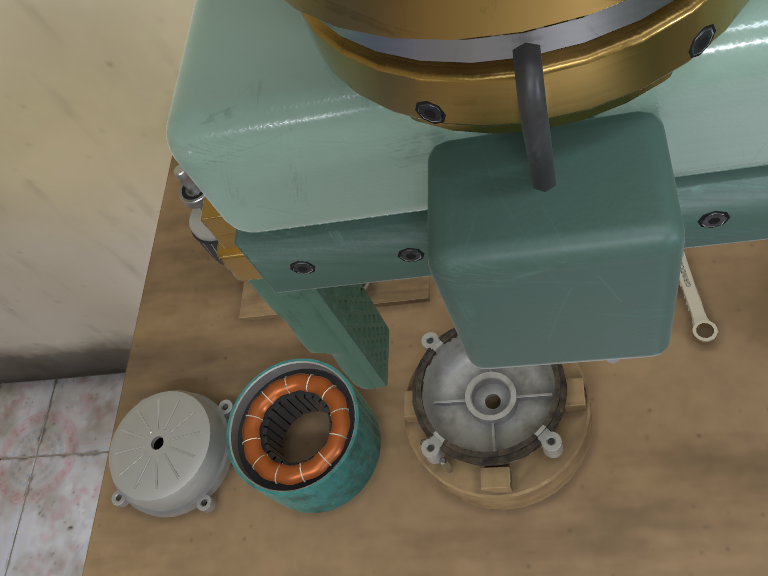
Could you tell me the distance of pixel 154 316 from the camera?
0.83 meters

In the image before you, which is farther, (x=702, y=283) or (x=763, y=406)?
(x=702, y=283)

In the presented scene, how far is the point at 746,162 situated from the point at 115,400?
1839 millimetres

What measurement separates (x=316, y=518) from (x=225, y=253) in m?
0.56

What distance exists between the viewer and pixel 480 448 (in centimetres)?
60.8

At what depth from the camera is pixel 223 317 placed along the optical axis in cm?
80.7

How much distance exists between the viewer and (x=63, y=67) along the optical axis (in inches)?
36.41

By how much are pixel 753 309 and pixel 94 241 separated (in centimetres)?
105.2

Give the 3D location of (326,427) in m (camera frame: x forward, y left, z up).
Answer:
(0.710, 0.056, -0.135)

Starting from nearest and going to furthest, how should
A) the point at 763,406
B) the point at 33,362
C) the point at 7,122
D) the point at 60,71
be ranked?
the point at 763,406 < the point at 60,71 < the point at 7,122 < the point at 33,362

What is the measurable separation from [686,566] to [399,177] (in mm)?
566

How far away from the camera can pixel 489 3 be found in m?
0.07

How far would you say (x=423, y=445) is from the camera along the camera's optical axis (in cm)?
58.8

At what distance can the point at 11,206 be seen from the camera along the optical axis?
1.20 metres

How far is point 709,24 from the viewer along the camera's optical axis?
8.3cm

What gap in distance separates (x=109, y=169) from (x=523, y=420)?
0.78 meters

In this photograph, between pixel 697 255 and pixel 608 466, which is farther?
pixel 697 255

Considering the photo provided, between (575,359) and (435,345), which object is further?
(435,345)

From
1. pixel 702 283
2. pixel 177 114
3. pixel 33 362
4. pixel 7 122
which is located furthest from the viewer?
pixel 33 362

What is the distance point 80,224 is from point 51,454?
2.547 ft

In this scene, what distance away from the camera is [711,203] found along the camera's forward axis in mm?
115

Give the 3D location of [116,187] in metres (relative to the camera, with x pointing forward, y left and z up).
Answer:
(1.143, 0.417, 0.157)

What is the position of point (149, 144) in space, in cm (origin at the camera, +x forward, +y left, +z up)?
(105.1, 33.6, 20.6)
